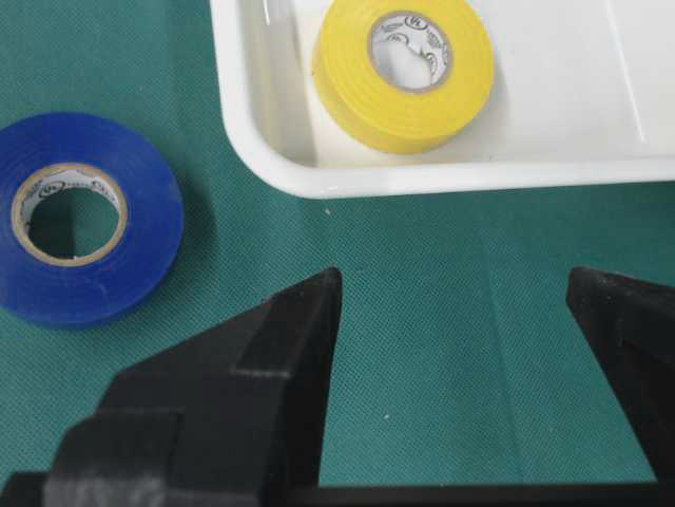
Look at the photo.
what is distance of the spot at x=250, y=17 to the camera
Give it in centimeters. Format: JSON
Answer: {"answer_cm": 26.3}
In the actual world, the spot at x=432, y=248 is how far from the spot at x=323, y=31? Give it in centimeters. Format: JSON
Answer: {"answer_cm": 9.8}
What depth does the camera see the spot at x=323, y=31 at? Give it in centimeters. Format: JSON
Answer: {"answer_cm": 27.4}
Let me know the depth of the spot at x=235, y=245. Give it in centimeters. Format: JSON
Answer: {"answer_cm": 26.4}
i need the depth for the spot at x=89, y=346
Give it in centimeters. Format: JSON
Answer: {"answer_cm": 24.2}
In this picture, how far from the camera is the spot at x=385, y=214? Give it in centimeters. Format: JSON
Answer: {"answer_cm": 28.3}
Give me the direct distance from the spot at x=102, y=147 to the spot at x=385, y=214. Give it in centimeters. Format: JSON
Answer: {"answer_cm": 11.3}
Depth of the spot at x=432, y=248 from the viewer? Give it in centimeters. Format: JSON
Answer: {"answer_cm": 28.5}
